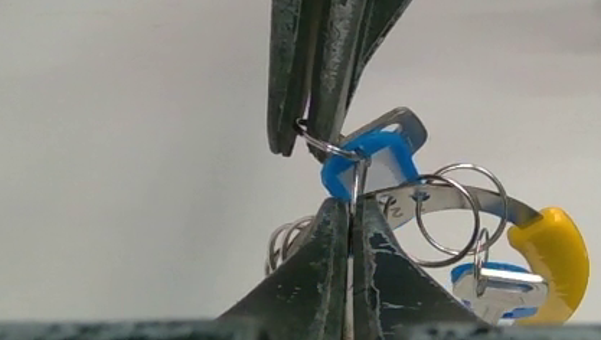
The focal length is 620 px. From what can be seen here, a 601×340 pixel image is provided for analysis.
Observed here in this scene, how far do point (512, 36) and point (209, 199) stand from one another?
278 mm

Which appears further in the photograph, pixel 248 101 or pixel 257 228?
pixel 248 101

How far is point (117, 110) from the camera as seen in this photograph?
0.587 metres

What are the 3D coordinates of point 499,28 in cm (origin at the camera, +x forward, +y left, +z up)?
(50.6, -16.8, 12.0)

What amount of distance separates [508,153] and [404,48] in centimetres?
14.2

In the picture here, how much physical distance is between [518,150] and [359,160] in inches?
12.66

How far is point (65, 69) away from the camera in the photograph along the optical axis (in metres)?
0.646

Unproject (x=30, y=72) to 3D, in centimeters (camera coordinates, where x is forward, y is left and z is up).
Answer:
(66.0, 27.5, 10.1)

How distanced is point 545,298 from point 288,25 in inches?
4.23

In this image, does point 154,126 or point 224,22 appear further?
point 224,22

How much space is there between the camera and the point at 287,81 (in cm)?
13.1

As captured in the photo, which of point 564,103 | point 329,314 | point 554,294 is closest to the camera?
point 329,314

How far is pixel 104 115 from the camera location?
0.589 m

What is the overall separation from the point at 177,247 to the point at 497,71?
0.925 ft

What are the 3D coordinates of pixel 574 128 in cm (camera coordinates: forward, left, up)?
(43.0, -19.7, 3.0)

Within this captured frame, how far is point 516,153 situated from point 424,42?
14.1 cm

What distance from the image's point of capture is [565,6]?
499mm

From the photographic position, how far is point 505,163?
0.430m

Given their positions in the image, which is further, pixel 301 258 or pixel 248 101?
pixel 248 101

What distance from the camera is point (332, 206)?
137 mm

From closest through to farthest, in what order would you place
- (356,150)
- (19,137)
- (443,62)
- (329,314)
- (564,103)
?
(329,314) < (356,150) < (564,103) < (443,62) < (19,137)

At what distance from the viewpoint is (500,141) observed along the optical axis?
44.2cm

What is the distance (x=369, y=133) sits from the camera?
14.6cm
